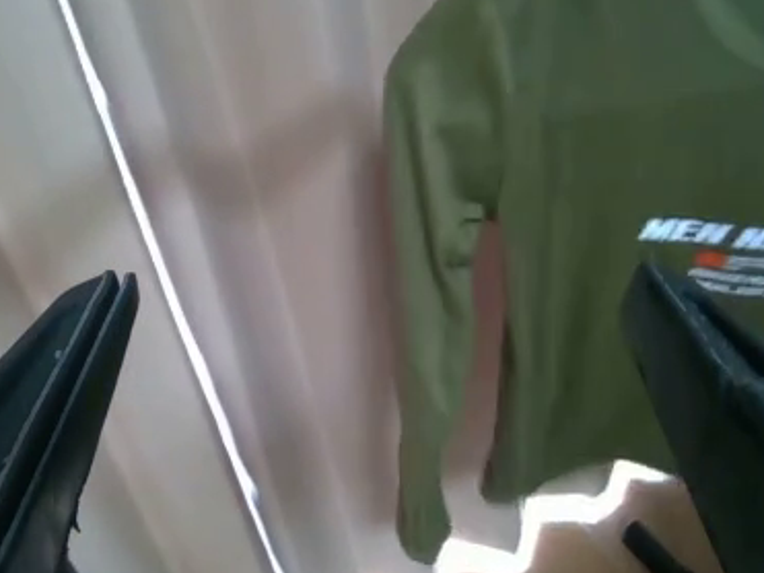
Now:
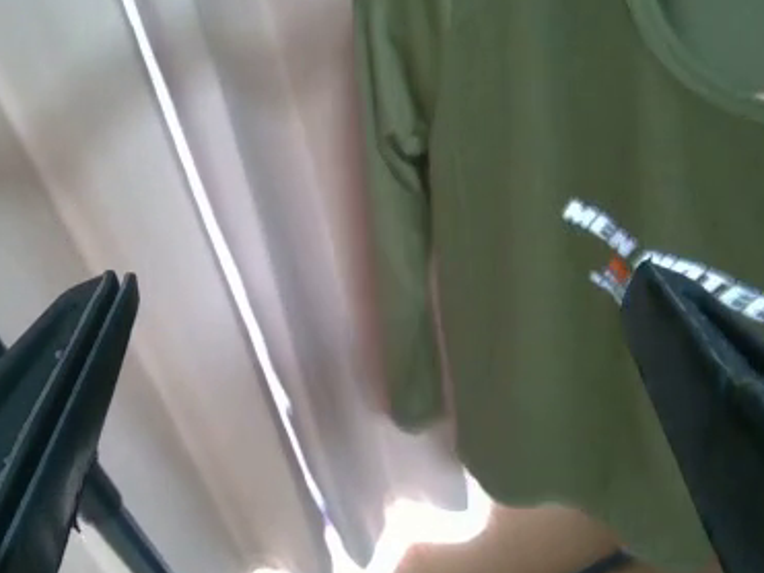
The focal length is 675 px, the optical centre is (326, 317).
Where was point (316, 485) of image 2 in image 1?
[282, 570]
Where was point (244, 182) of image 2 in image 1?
[211, 280]
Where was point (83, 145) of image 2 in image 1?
[60, 250]
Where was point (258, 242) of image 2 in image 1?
[225, 335]
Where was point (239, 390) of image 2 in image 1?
[206, 477]
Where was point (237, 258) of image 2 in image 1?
[205, 351]
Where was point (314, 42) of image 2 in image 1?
[276, 155]
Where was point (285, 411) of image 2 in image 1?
[251, 496]
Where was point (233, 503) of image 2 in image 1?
out of view
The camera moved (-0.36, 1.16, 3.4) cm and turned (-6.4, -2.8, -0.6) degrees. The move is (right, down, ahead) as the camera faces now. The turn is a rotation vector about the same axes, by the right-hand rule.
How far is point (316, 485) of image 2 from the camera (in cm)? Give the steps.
Match in image 1: (282, 570)
Lens distortion: small
With the camera's turn undone = (282, 570) rotated by (6.4, 2.8, 0.6) degrees = (314, 486)
Parallax in x = 314 - 316 = -2 px, too small to triangulate
Depth by eye ~ 85.6 cm
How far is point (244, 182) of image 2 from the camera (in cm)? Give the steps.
Match in image 1: (211, 280)
Lens distortion: small
With the camera's turn undone = (211, 280) rotated by (6.4, 2.8, 0.6) degrees = (244, 203)
Parallax in y = 203 - 182 = 21 px
Pixels from centre = 203 - 317 = -114 px
Depth = (focal length * move down - pixels from centre * move ahead) / parallax = (675 * 1.16 - (-114) * 3.4) / 21 = (783 - (-387.6)) / 21 = 1170.6 / 21 = 55.7 cm
